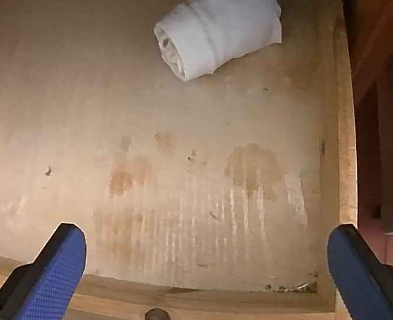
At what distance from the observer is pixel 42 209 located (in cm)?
28.0

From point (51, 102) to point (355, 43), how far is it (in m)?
0.247

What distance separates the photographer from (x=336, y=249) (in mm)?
102

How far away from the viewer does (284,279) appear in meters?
0.239

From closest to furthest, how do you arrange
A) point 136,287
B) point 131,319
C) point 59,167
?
point 131,319 → point 136,287 → point 59,167

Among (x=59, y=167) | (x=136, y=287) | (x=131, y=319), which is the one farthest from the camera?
(x=59, y=167)

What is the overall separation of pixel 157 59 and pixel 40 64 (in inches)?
4.51

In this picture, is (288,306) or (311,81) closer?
(288,306)

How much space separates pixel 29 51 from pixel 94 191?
15.5 cm

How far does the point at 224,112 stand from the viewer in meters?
0.272

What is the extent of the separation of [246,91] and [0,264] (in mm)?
228

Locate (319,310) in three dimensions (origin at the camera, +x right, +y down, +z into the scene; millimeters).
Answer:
(64, 81, 175)

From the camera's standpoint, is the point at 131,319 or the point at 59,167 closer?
the point at 131,319

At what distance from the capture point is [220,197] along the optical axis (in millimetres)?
260

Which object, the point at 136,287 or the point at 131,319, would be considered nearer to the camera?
the point at 131,319

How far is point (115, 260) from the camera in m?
0.262

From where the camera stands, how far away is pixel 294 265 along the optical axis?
241 mm

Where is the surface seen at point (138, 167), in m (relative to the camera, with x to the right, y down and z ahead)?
(-0.044, 0.005, 0.274)

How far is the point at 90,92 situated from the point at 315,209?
0.200 m

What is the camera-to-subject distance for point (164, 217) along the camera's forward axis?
26.3 centimetres

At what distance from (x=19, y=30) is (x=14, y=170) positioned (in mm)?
144

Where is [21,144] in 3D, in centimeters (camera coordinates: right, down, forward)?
(-15.4, -1.1, 29.5)

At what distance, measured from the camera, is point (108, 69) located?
29.6 cm
